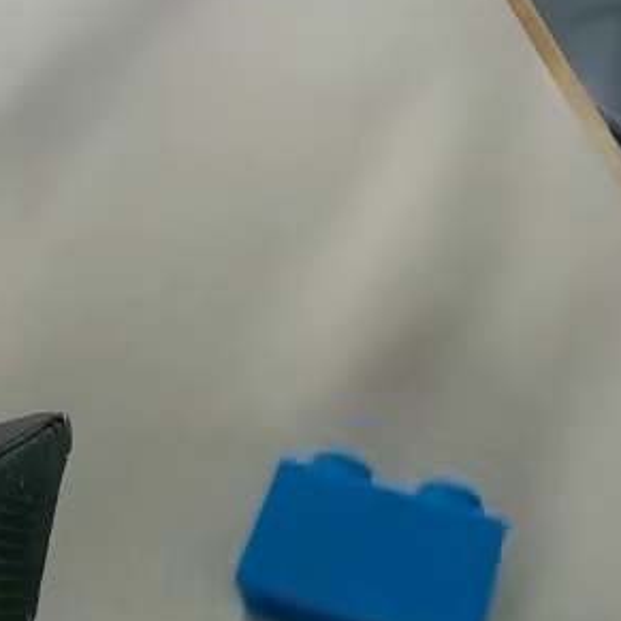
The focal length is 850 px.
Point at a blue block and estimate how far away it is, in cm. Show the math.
Location: (374, 564)
Endpoints: (258, 518), (491, 595)
Apparent size = √((491 - 258)² + (595 - 518)²) = 245 px
Actual size ≈ 3.3 cm
Distance from the camera = focal length × actual size / apparent size = 850 × 3.3 / 245 = 11.4 cm
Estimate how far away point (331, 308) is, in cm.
15.1
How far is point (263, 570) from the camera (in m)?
0.114
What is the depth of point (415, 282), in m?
0.152
